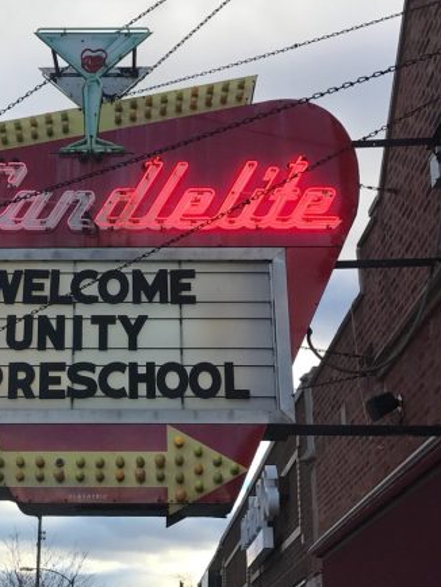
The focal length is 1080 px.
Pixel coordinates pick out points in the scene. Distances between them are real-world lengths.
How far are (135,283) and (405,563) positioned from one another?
8.65ft

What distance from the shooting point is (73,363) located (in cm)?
752

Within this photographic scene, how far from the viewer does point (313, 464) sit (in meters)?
12.0

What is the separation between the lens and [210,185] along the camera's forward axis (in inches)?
313

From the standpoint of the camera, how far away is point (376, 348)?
28.8ft

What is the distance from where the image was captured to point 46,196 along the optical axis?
7923 millimetres

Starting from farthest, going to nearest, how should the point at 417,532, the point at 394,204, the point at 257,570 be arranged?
the point at 257,570
the point at 394,204
the point at 417,532

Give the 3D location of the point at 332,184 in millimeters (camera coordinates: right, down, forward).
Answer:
(787, -779, 7789)

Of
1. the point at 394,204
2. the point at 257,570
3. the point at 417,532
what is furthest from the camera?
the point at 257,570

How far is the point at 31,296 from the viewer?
7.71 meters

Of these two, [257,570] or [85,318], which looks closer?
[85,318]

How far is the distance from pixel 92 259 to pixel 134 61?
5.54 feet

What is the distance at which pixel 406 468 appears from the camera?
742cm

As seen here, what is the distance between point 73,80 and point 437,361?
340cm

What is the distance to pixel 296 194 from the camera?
7.85 m

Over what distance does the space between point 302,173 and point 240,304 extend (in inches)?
41.3

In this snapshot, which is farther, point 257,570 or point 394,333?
point 257,570

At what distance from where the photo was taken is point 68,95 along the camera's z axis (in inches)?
320

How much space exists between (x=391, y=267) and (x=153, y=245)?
1.69 m

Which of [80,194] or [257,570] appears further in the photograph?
[257,570]

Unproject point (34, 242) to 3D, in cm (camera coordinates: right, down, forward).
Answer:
(-138, -38, 788)

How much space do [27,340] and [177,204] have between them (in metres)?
1.49

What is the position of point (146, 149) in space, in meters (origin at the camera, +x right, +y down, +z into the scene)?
(-0.55, -1.08, 8.01)
